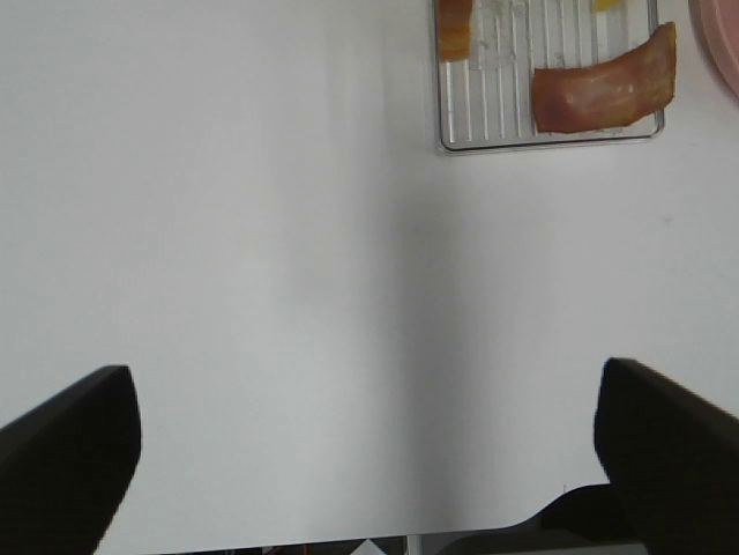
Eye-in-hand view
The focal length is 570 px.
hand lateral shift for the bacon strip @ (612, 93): Right: 154 millimeters
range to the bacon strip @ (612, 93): 352 millimeters
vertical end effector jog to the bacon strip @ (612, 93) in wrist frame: Up: 39 millimeters
